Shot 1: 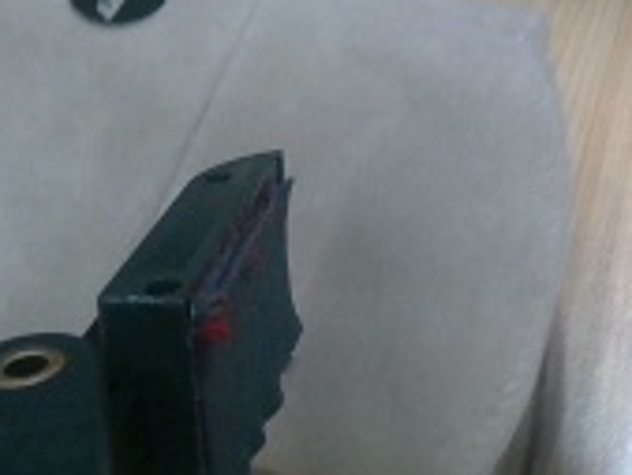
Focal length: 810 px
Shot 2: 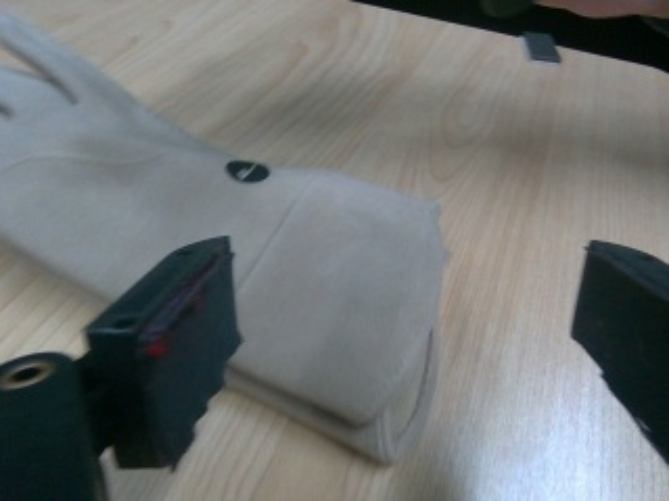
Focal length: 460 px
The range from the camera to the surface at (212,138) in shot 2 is 23.4 cm.
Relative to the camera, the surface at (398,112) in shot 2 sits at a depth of 25.7 cm.
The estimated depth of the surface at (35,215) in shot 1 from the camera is 11.7 cm.
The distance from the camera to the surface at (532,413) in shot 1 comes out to 12.7 cm.
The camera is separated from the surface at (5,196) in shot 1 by 11.8 cm.
